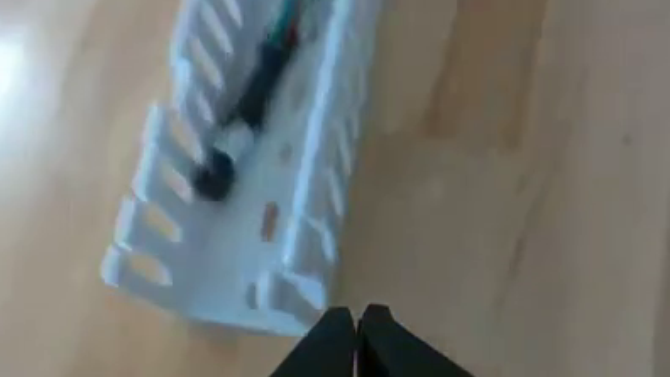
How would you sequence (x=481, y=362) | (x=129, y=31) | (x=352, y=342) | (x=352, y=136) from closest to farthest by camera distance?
(x=352, y=342)
(x=481, y=362)
(x=352, y=136)
(x=129, y=31)

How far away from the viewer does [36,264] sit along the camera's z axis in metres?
0.191

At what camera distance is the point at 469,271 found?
168 millimetres

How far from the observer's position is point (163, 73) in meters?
0.220

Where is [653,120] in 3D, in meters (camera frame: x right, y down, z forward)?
(0.100, -0.021, 0.181)

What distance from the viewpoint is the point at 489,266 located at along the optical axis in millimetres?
168

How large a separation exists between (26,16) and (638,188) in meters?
0.257

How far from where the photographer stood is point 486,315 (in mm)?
162

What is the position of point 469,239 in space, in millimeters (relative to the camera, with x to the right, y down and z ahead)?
(42, 16, 173)

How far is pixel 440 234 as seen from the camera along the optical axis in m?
0.175

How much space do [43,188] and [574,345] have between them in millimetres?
192

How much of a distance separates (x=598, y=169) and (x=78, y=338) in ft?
0.583

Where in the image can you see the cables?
(298, 7)

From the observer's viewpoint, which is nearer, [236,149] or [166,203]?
[166,203]

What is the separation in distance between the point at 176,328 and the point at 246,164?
0.204ft

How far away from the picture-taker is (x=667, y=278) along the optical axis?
0.160m

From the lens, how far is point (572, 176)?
6.96 inches

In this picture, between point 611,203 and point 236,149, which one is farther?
point 236,149
